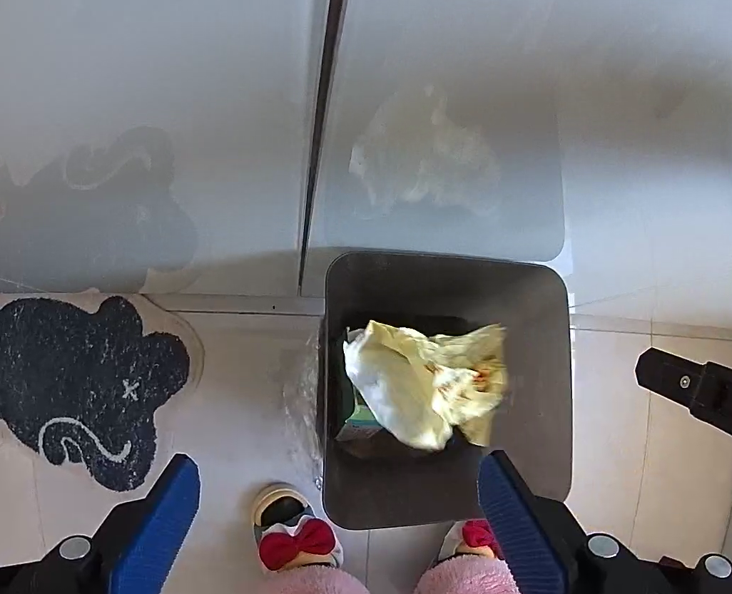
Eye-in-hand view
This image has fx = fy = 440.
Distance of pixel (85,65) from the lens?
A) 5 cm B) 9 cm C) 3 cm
B
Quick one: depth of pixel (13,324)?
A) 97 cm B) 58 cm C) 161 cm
B
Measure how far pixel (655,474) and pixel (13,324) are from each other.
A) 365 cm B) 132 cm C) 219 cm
B
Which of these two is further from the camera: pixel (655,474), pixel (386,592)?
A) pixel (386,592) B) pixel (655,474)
B
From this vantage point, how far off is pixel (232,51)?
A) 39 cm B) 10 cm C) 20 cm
B
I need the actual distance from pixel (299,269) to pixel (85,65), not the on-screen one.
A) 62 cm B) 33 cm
B
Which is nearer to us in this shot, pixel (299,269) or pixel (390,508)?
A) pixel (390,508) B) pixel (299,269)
A
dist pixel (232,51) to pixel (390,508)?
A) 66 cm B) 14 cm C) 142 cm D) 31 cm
D
